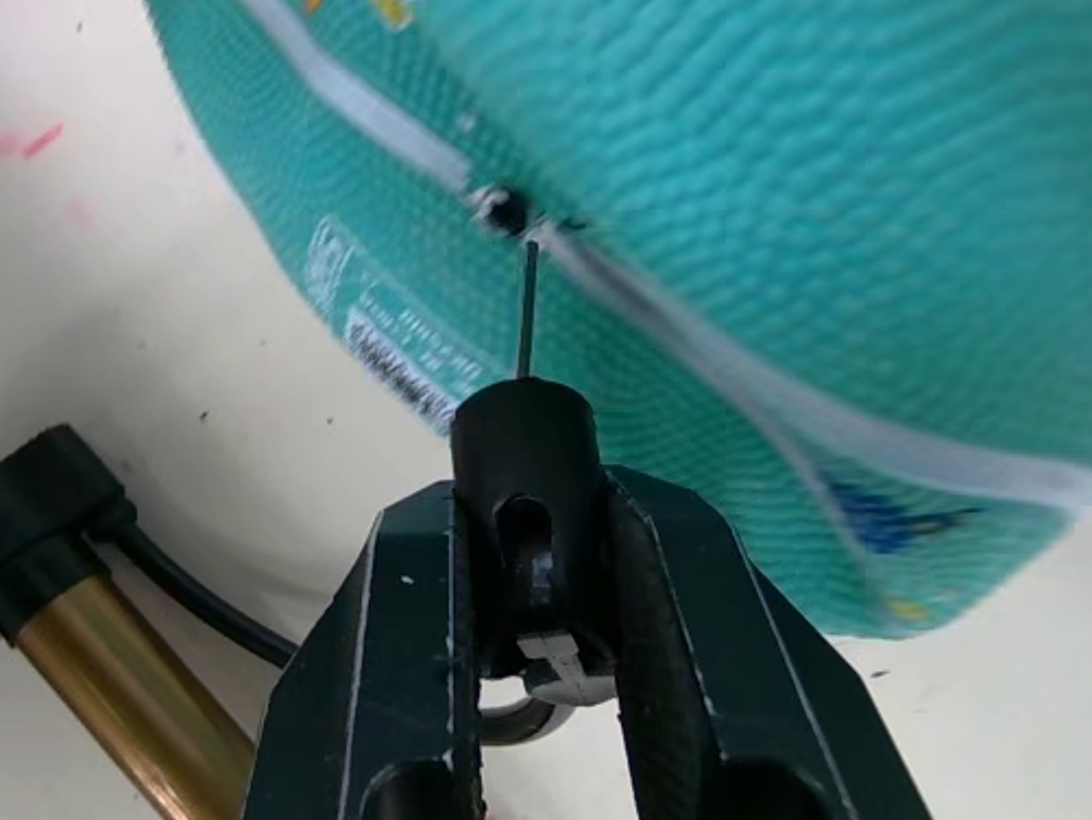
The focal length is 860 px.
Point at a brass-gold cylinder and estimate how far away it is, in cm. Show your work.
Position in the image: (158, 725)
Endpoints: (113, 760), (201, 685)
Size in the image = sqrt((201 - 113)^2 + (760 - 685)^2) = 116 px
True size ≈ 2.7 cm
Distance = focal length * true size / size in the image = 860 * 2.7 / 116 = 20.0 cm
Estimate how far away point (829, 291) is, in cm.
7.4
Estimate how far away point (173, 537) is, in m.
0.24
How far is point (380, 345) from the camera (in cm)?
14.7
